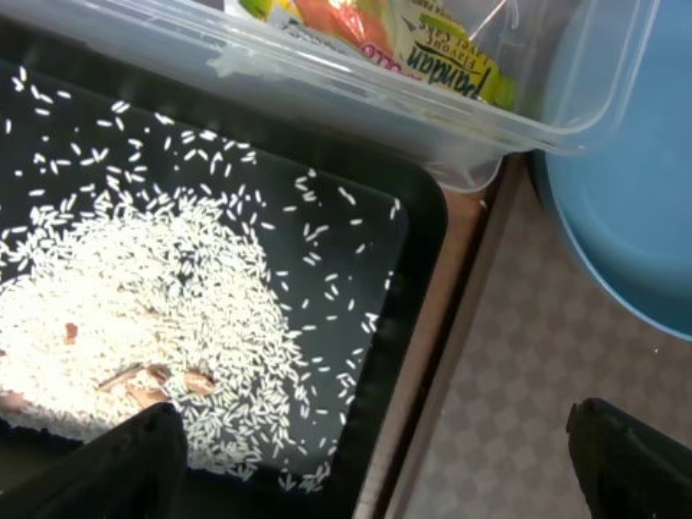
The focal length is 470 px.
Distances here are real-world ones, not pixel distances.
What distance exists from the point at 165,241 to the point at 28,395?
10.0 centimetres

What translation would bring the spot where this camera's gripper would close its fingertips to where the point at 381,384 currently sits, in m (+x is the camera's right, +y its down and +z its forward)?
(0.014, 0.030, 0.146)

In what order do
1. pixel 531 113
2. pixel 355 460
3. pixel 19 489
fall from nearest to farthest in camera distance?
pixel 19 489, pixel 531 113, pixel 355 460

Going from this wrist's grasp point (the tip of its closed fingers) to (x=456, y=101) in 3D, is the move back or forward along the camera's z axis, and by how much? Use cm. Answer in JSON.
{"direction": "forward", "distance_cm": 5.5}

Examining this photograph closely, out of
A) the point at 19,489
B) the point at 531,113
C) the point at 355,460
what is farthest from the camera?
the point at 355,460

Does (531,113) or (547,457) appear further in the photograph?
(547,457)

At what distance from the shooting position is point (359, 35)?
211mm

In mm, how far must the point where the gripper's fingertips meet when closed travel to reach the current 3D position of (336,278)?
155

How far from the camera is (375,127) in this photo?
21.6 centimetres

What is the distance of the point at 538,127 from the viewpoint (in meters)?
0.150

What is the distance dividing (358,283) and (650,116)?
0.638ft

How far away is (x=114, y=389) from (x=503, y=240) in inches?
8.51

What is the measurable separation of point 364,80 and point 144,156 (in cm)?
13.9

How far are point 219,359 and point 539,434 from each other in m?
0.180

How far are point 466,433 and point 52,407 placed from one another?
0.212 m

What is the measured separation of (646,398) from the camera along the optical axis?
0.856 ft

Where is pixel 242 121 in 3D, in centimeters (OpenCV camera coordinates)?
(-5.0, -6.8, 23.4)

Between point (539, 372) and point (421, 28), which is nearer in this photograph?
point (421, 28)

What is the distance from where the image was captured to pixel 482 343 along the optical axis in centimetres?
25.4

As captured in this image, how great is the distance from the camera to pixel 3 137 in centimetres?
23.6

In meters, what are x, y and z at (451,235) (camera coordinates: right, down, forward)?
(0.058, -0.013, 0.253)

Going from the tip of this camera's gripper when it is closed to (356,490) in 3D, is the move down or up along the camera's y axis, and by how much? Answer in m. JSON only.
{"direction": "down", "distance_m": 0.082}

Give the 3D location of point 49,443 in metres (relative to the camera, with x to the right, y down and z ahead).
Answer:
(-0.146, 0.091, 0.238)

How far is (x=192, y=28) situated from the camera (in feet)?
0.505

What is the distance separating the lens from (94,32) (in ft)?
0.647

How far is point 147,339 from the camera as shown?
24.0 cm

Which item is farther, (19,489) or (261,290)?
(261,290)
